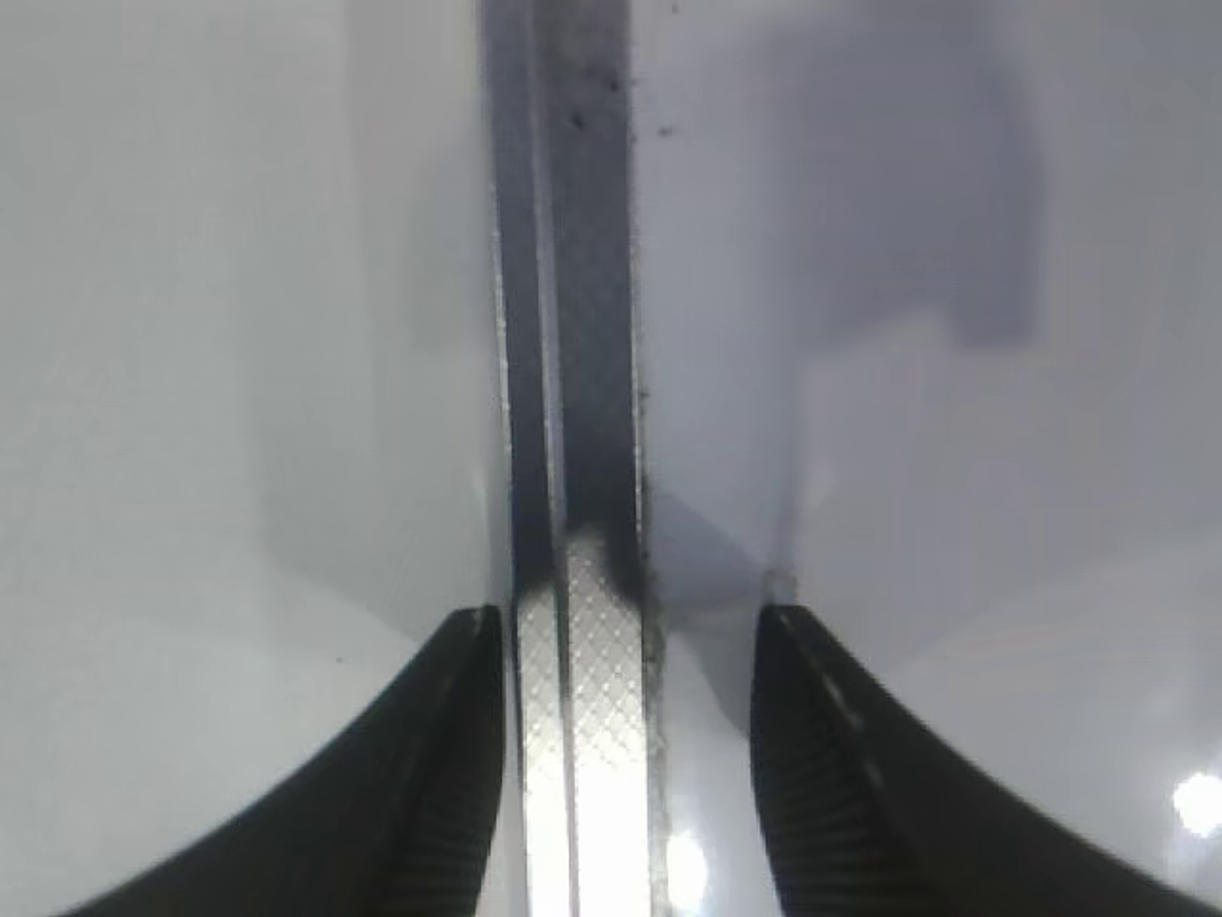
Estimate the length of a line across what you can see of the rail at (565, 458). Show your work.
Real span ≈ 1.5 cm
Edges: (510, 461), (638, 455)
Span in the image = √((638 - 510)² + (461 - 455)²) = 128 px
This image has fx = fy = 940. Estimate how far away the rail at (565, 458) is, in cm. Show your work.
Depth = focal length × real span / span in the image = 940 × 1.5 / 128 = 11.0 cm
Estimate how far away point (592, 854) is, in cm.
12.1
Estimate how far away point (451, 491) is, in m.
0.111
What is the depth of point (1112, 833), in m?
0.123
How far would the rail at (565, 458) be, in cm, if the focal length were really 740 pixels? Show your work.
Depth = focal length × real span / span in the image = 740 × 1.5 / 128 = 8.7 cm
